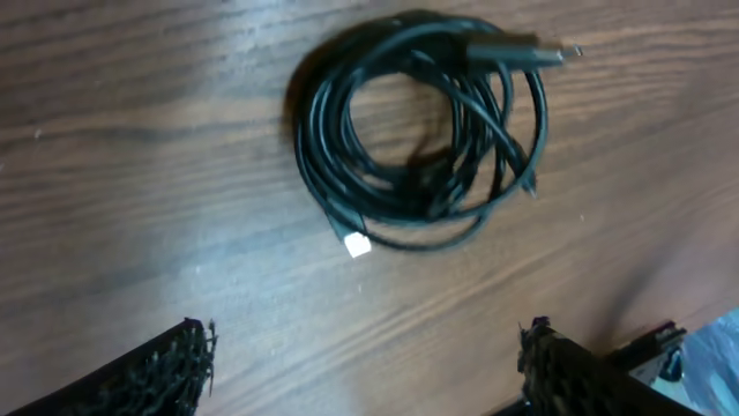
Compared with the fingertips, the long plug @ <520, 52> sits off to the side by 4.7 cm right.
The approach depth from the fingertips to the long plug @ <520, 52> is about 5.5 cm.
